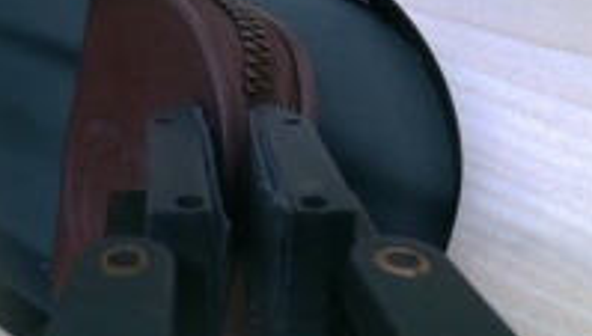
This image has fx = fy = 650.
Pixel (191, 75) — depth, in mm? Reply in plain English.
Maybe 134 mm.
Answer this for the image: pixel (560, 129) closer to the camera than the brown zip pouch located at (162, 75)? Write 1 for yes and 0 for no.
0
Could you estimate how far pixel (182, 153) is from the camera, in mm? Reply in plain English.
96 mm or so.
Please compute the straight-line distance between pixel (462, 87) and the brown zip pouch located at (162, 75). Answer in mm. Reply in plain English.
Somewhere around 103 mm.
